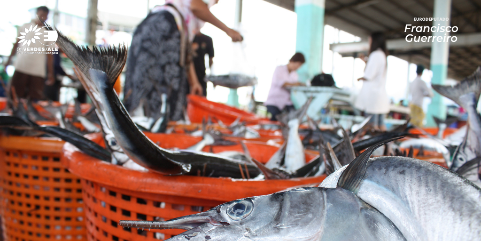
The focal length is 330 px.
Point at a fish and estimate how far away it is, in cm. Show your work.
Position in the image: (127, 129)
Opposite edges: (57, 41), (240, 177)
Span in the image = √((240 − 57)² + (177 − 41)²) = 228 px
True span ≈ 45.0 cm
Distance = focal length × true span / span in the image = 330 × 45.0 / 228 = 65.1 cm
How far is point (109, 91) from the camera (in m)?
0.621
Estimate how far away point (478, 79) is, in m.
0.952
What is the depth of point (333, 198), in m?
0.476
